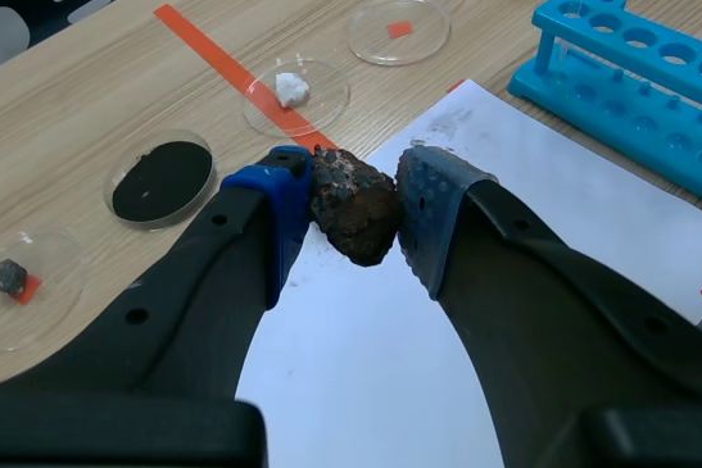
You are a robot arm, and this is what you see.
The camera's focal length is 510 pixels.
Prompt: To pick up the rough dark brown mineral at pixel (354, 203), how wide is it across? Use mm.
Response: around 27 mm

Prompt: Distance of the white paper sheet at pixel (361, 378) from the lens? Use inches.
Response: around 11.1 in

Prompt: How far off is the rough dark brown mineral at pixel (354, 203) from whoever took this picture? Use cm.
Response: around 13.3 cm

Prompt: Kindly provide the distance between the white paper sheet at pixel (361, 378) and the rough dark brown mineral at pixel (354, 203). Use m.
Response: around 0.184 m

